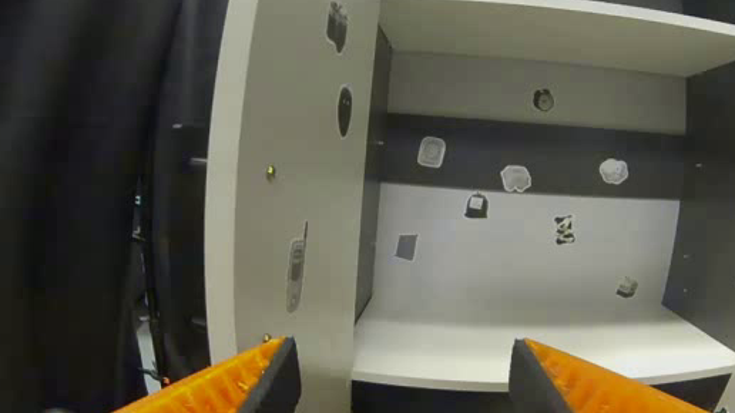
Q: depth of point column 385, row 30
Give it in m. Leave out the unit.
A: 0.534
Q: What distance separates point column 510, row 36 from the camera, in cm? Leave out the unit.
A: 50.5
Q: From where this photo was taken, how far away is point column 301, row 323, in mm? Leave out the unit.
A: 267
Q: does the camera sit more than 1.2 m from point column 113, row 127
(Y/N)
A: N.
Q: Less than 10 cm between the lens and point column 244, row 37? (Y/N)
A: N.
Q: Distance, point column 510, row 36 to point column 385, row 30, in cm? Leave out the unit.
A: 16.0
